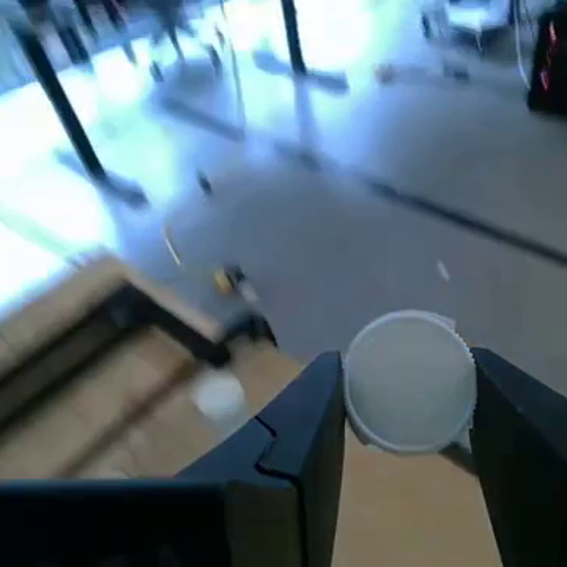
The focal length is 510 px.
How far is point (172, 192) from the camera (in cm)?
223.3
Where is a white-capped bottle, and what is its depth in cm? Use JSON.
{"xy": [408, 383], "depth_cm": 9.0}
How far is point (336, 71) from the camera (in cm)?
294.3
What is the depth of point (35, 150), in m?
2.567
